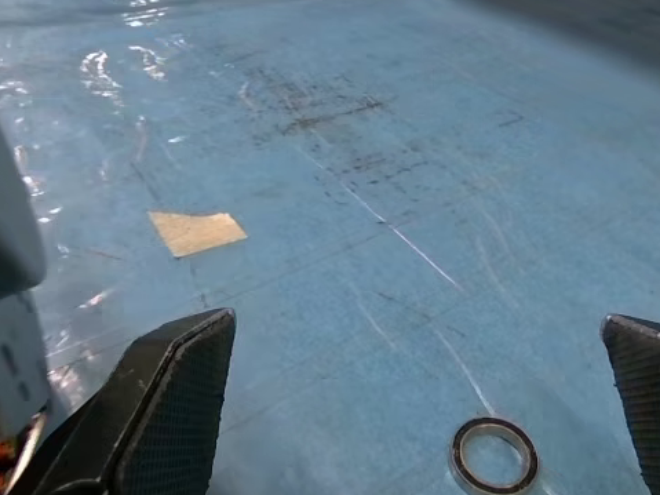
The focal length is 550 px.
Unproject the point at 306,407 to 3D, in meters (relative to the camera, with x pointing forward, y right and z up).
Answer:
(0.136, -0.006, -0.040)

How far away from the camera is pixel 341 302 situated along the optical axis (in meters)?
0.165

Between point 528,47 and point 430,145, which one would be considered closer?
point 430,145

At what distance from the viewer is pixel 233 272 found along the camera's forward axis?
6.87 inches

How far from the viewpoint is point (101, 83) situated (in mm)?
290

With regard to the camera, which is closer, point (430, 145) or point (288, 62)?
point (430, 145)

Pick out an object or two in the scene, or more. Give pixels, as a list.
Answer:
- small loose ring [493,457]

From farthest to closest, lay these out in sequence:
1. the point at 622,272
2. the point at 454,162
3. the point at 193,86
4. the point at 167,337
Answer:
the point at 193,86 → the point at 454,162 → the point at 622,272 → the point at 167,337

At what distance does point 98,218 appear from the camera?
196 millimetres

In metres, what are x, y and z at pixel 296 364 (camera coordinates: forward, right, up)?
(0.146, -0.009, -0.032)

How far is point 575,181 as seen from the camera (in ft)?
0.725

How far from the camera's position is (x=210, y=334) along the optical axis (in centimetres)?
9.0

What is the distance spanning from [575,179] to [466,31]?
18.1 cm

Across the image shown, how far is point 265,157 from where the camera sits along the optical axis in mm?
230

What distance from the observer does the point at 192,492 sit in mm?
78

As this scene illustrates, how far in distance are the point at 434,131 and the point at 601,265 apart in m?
0.101

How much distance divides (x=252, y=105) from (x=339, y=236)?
109 millimetres

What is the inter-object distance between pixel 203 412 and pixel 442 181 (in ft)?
0.519
